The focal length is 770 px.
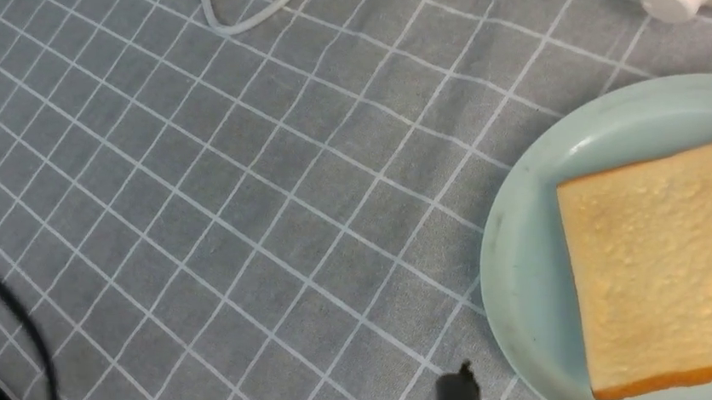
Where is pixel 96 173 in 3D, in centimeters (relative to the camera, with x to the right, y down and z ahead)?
(-20.8, -2.1, 62.2)

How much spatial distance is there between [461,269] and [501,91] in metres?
0.114

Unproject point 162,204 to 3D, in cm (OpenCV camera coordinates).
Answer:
(-14.3, 0.4, 57.3)

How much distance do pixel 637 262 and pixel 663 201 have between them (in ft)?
0.105

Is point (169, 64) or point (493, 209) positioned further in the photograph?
point (169, 64)

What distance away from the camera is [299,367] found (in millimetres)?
459

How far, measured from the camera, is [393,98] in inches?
20.08

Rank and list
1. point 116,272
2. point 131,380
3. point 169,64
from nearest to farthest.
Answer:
1. point 131,380
2. point 116,272
3. point 169,64

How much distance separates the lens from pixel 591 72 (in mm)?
451

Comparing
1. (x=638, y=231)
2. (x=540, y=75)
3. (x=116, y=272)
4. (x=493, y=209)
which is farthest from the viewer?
(x=116, y=272)

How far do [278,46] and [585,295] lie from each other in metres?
0.322

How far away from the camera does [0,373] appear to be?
57.7cm

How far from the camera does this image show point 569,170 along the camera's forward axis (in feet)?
1.400

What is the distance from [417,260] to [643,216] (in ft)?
0.447

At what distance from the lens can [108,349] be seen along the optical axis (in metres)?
0.537

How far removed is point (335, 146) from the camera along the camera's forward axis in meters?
0.515

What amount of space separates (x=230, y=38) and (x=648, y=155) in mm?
340

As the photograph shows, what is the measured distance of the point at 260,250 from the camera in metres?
0.511

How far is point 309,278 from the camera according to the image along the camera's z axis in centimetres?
48.3

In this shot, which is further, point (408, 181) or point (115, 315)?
point (115, 315)

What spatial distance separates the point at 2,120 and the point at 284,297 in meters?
0.383

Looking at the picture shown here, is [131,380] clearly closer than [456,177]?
No

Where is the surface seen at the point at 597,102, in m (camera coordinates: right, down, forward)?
(0.130, -0.052, 0.422)
